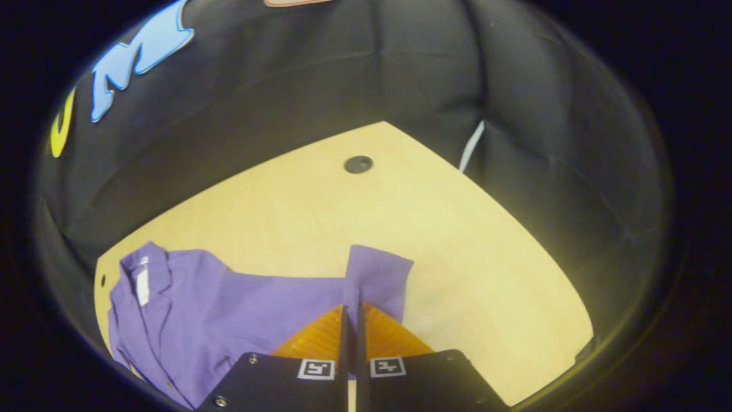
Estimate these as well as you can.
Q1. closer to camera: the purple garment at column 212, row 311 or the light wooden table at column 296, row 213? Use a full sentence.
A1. For the purple garment at column 212, row 311 versus the light wooden table at column 296, row 213, closer to the camera is the purple garment.

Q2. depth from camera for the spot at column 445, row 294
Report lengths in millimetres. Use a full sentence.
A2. The range from the camera to the spot at column 445, row 294 is 205 millimetres.

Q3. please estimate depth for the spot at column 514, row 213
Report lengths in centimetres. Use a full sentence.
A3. The distance from the camera to the spot at column 514, row 213 is 53.1 centimetres.

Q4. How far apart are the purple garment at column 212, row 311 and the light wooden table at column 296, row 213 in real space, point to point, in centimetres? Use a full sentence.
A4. In the real scene, the purple garment at column 212, row 311 and the light wooden table at column 296, row 213 are separated by 20.3 centimetres, point to point.

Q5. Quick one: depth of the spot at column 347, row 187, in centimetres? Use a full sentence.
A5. Along the camera's viewing axis, the spot at column 347, row 187 is 33.9 centimetres out.

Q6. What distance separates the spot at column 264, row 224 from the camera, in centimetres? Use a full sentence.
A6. Along the camera's viewing axis, the spot at column 264, row 224 is 29.7 centimetres out.

